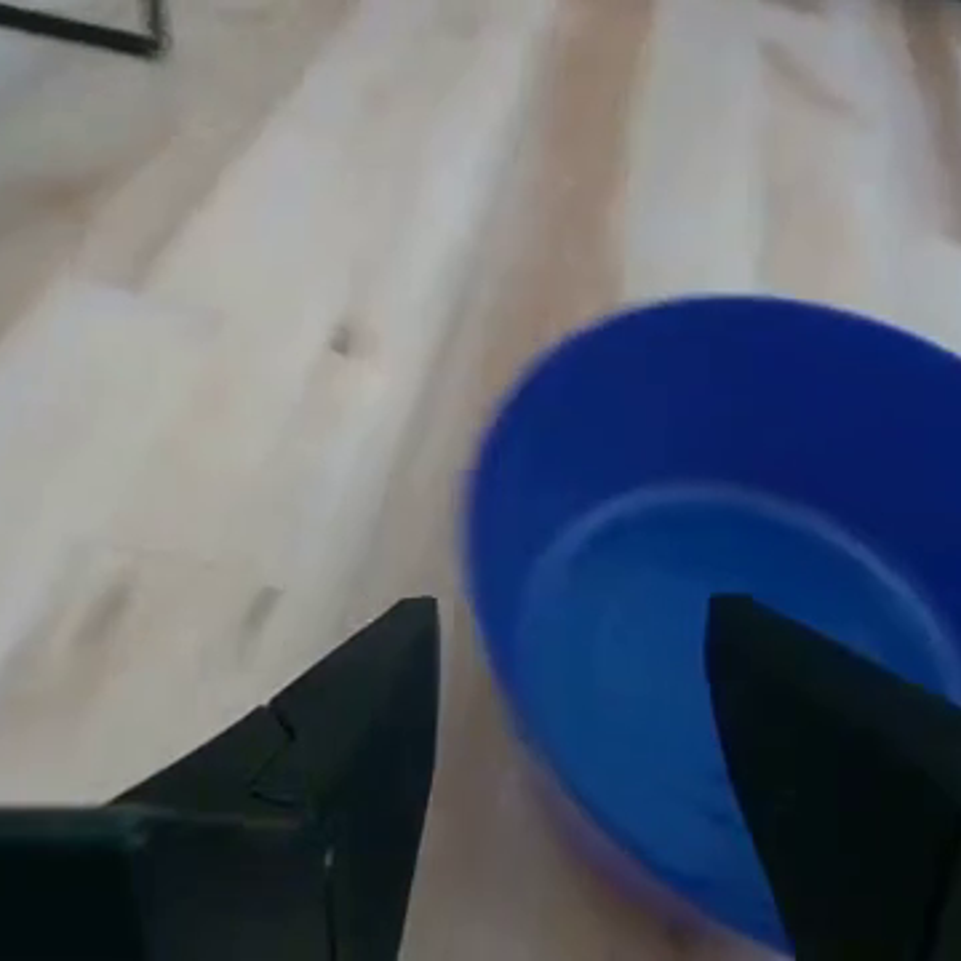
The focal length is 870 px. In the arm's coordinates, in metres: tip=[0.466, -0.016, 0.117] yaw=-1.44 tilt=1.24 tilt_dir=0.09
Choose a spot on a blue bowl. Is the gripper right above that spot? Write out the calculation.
Blue bowl: at (748, 444)
Spot straight below the gripper: (520, 867)
Offset right in the image ≈ 0.047 m
Offset up in the image ≈ 0.083 m
Image right, in the arm's axes = (cos(yaw), sin(yaw)) = (cos(-1.44), sin(-1.44)) = (0.130, -0.991)
Image up, in the arm's axes = (-sin(yaw), cos(yaw)) = (0.991, 0.130)
Move = offset right × image right + offset up × image up = 0.047 × (0.130, -0.991) + 0.083 × (0.991, 0.130) = (0.088, -0.036) m
New position = tip + move = (0.466, -0.016) + (0.088, -0.036) = (0.554, -0.052) m
Length of the move = √(0.088² + (-0.036)²) = 0.095 m
Lined up (within 0.02 m)? 0.095 ≥ 0.02, so no
